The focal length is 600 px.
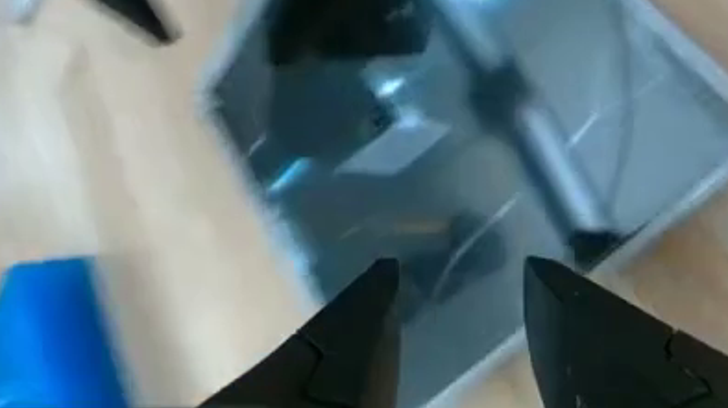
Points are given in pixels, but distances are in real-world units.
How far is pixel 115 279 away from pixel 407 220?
0.684 feet

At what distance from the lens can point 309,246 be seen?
0.742 feet

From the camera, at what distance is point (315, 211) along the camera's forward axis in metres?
0.223

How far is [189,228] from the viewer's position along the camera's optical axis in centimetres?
29.3

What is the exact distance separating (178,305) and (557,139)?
208 mm

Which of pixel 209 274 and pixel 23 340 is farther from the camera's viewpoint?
pixel 23 340

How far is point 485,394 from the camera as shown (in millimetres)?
193

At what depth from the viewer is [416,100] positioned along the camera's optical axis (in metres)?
0.196

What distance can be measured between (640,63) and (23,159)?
399 millimetres

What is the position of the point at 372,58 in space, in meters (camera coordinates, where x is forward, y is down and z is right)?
(0.205, -0.051, 0.003)

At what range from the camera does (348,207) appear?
0.704 feet

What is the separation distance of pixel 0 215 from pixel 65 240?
10.0 centimetres

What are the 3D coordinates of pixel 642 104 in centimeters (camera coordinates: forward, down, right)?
(15.4, -2.7, 7.4)

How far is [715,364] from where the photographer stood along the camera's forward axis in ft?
0.211

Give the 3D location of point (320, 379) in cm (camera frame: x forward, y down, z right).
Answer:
(6.5, 1.9, -0.4)

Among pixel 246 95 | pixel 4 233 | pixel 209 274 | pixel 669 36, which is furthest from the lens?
pixel 4 233

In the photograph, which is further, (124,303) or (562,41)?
(124,303)

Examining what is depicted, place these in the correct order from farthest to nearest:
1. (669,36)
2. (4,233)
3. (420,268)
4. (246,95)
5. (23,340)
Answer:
(4,233) > (23,340) > (246,95) > (420,268) > (669,36)

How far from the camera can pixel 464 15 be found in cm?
18.4

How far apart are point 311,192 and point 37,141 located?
262 millimetres

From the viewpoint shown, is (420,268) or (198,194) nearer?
(420,268)

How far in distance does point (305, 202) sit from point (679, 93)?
0.132 m

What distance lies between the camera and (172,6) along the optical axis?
0.296 metres
